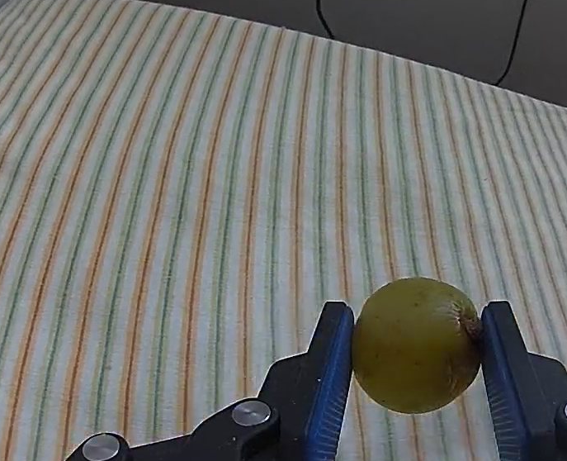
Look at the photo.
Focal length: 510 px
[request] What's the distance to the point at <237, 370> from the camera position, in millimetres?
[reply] 159 mm.
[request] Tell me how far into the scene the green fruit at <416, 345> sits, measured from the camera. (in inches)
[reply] 4.3 in.
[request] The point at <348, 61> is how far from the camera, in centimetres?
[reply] 26.8 cm.
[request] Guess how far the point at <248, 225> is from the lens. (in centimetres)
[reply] 19.3 cm.
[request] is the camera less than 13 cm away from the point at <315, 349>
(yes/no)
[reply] Yes.
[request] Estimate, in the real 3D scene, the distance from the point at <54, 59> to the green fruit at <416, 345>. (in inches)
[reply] 8.6 in.
